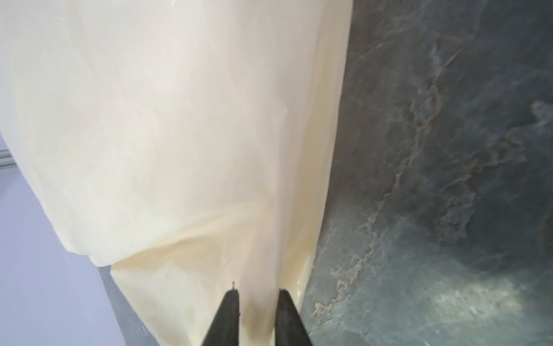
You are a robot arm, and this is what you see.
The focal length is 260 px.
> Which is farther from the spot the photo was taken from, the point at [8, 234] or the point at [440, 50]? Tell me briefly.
The point at [8, 234], by depth.
